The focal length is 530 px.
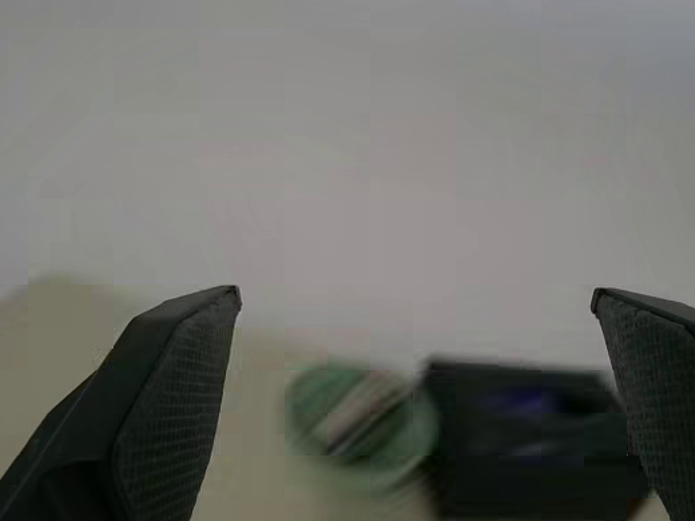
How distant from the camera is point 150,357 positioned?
0.07 meters

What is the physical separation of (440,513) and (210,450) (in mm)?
394

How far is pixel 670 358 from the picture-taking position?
76 millimetres

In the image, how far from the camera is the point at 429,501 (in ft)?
1.43

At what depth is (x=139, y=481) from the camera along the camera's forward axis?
6.5 centimetres

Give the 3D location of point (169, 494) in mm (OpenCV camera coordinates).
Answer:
(-24, 32, 72)

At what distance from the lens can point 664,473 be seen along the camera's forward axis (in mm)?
77

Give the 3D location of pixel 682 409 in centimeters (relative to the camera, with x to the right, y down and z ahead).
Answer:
(4.8, 2.1, 7.3)

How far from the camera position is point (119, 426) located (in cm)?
6.2

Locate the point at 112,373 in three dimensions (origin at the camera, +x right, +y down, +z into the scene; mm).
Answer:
(-30, 15, 70)

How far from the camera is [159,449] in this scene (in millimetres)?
70

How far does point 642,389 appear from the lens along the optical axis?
85 mm

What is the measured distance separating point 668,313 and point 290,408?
42.8cm

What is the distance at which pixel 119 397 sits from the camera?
6.5 centimetres

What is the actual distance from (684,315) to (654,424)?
18 mm
